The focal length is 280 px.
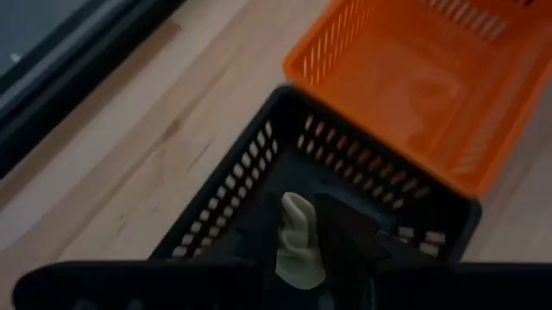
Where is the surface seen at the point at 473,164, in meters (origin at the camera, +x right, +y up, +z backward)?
(0.099, -0.003, -0.141)

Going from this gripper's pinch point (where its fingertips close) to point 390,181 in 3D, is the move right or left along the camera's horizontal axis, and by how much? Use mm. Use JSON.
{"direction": "right", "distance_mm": 51}

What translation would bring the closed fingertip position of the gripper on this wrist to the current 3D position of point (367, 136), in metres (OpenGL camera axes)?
(0.033, 0.029, -0.024)

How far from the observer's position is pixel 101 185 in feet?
0.600

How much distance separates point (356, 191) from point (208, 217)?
0.094 m

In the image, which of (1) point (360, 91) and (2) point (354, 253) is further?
(1) point (360, 91)

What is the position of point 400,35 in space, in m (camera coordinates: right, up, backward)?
(0.092, 0.092, -0.209)

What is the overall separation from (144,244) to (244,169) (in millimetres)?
86

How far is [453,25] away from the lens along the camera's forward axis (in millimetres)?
210

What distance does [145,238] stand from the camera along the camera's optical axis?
0.174 m

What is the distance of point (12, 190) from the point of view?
0.182 metres

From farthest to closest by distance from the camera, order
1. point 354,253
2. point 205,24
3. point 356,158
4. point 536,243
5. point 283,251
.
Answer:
point 205,24
point 536,243
point 356,158
point 283,251
point 354,253

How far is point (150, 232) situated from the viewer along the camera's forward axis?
175 mm

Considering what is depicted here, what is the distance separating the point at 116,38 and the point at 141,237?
0.453 ft

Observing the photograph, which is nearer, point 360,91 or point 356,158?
point 356,158

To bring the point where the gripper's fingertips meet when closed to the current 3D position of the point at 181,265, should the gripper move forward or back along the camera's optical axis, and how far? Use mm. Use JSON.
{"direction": "back", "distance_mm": 75}

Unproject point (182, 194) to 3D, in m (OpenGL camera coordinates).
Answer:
(-0.062, -0.024, -0.182)

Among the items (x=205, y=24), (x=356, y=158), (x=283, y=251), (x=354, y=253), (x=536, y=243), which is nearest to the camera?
(x=354, y=253)

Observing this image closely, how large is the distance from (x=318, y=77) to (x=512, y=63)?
0.123 metres

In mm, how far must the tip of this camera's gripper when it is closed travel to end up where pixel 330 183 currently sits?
75

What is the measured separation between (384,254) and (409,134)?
0.149 m

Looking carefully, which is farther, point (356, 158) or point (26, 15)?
point (26, 15)

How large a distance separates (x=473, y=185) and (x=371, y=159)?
1.84 inches

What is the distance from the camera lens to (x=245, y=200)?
0.173 metres

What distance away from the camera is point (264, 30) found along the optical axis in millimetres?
214

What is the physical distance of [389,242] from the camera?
67mm

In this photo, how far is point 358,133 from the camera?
13.5 centimetres
